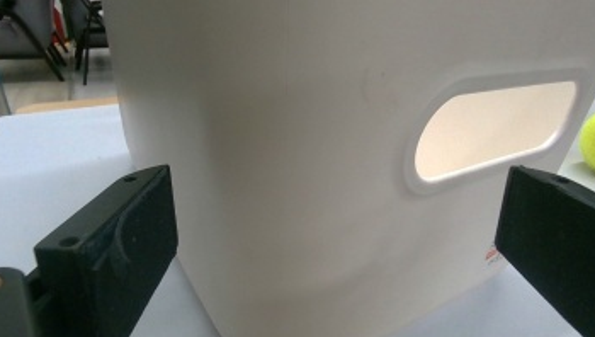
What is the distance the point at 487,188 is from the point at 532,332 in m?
0.083

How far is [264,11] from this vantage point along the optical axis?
0.079 m

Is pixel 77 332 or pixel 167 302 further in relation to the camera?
pixel 167 302

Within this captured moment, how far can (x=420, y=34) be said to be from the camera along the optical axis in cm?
9.2

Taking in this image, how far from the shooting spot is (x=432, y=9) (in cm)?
9.0

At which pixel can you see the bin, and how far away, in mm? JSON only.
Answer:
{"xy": [345, 143], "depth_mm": 98}

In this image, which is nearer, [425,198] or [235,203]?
[235,203]

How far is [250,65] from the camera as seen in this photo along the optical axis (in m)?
0.085

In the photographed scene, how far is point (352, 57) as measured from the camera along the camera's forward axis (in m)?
0.086

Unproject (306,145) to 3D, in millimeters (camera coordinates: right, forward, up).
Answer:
(2, 94, 6)

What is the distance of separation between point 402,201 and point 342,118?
4.4 cm

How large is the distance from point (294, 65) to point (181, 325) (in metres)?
0.138

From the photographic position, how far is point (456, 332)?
16.7 centimetres

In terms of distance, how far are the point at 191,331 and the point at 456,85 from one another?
0.149 meters

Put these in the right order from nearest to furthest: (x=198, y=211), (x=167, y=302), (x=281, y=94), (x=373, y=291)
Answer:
(x=281, y=94)
(x=198, y=211)
(x=373, y=291)
(x=167, y=302)

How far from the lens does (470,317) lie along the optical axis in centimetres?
17.6

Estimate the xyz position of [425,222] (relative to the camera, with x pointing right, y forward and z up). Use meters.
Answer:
(0.047, 0.135, -0.020)

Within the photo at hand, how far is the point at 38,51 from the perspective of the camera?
1941 mm
